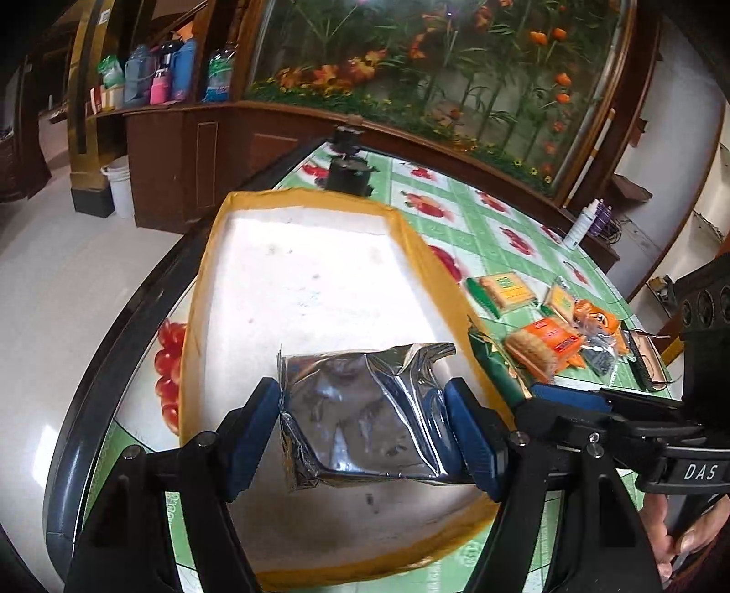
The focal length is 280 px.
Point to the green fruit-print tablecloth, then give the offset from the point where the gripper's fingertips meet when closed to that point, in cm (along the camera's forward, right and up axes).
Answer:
(478,219), offset (36.7, 22.8, 20.6)

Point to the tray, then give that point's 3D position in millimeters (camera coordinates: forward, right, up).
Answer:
(205,292), at (168, -106, 10)

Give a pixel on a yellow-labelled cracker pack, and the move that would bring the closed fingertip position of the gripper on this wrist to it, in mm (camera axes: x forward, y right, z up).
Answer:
[505,290], offset (171, 169, 54)

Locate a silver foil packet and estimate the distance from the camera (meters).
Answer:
(365, 411), 0.102 meters

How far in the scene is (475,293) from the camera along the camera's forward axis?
30.0 cm

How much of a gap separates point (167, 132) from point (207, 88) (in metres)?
0.292

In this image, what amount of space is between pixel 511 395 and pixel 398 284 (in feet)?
0.585

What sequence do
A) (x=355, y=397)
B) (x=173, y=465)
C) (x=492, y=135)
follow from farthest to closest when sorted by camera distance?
(x=492, y=135) → (x=355, y=397) → (x=173, y=465)

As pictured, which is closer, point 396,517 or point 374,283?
point 396,517

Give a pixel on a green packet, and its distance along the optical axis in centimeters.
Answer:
(495, 365), 11.8 centimeters

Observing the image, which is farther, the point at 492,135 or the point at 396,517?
the point at 492,135

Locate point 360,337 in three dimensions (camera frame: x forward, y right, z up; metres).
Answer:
(0.215, -0.002, -0.024)

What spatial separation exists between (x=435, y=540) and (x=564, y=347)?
22.2 cm

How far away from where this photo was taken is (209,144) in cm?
106.3

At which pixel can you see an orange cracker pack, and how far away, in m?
(543, 345), 0.234 m

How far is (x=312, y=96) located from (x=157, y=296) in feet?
4.186

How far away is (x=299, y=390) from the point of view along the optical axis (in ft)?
0.372

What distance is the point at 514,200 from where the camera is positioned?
4.211 ft

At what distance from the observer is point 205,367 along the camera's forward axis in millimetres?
152

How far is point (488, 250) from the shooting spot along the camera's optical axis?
40.9 cm

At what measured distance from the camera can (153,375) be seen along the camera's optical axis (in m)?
0.127

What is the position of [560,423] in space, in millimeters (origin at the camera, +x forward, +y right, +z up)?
(90, 84, -50)

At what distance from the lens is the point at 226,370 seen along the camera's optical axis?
15.8cm
